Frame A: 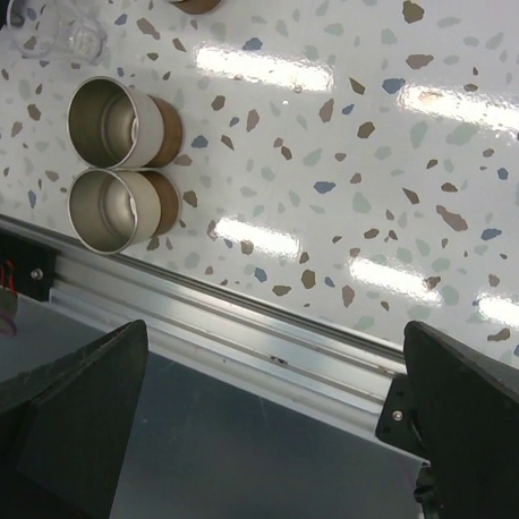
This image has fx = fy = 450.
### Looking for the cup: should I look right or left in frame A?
left

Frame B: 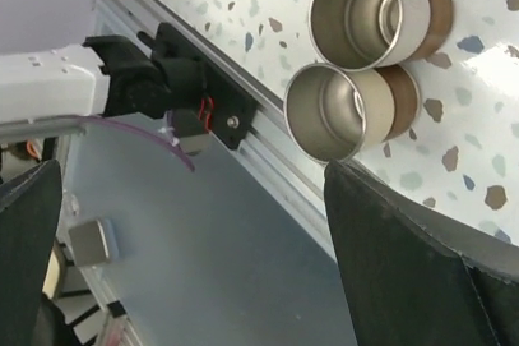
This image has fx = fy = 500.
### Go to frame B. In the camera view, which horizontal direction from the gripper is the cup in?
right

